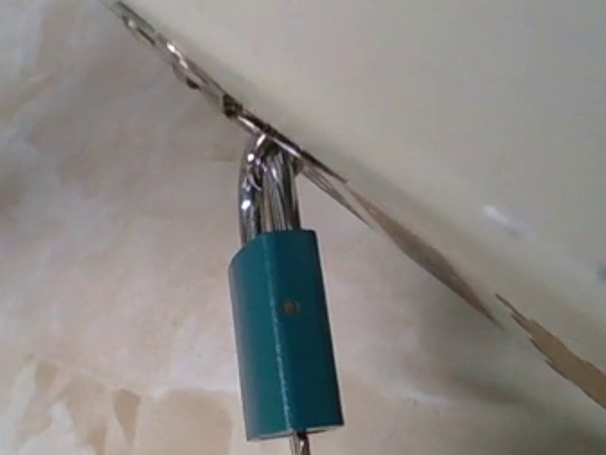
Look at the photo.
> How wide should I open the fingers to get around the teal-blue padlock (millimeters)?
about 12 millimeters
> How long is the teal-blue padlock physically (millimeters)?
about 40 millimeters
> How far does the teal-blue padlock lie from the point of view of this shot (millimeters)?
about 86 millimeters
